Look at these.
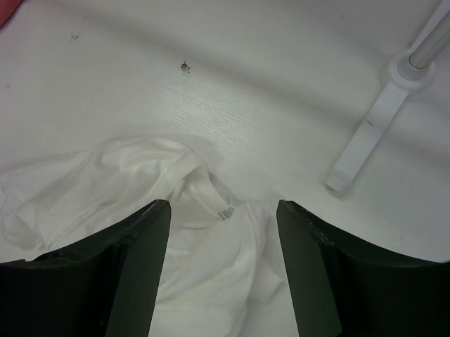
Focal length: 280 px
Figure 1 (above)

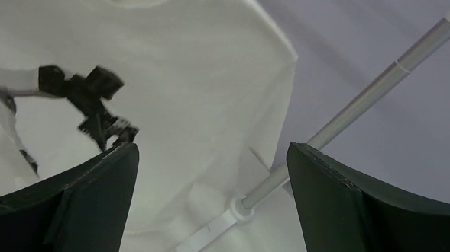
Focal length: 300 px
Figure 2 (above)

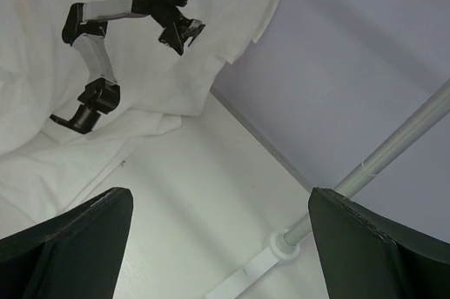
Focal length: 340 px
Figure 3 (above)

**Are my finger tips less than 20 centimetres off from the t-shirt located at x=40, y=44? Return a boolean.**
False

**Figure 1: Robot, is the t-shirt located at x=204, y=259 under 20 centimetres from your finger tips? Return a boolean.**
True

